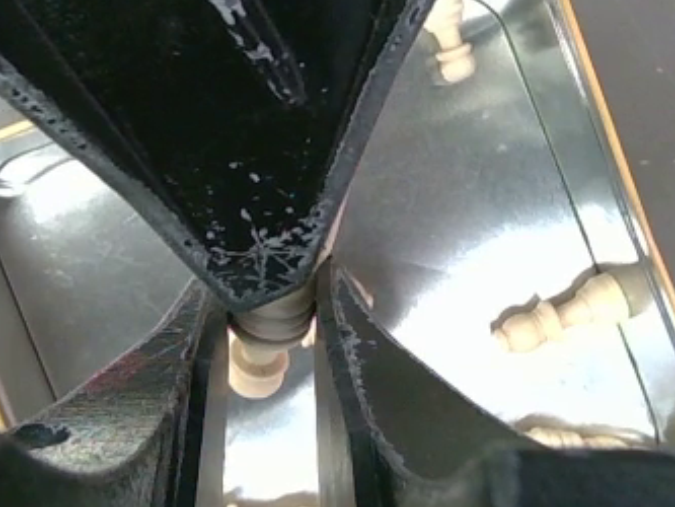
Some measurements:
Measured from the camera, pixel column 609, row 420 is 28cm away.
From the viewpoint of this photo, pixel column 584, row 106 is 23cm away.
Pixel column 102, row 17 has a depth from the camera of 8cm.
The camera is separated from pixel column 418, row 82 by 26cm.
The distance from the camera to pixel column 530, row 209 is 27cm.
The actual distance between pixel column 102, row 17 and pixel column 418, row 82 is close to 20cm.
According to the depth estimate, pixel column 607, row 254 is 27cm from the camera.
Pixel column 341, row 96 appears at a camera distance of 9cm.
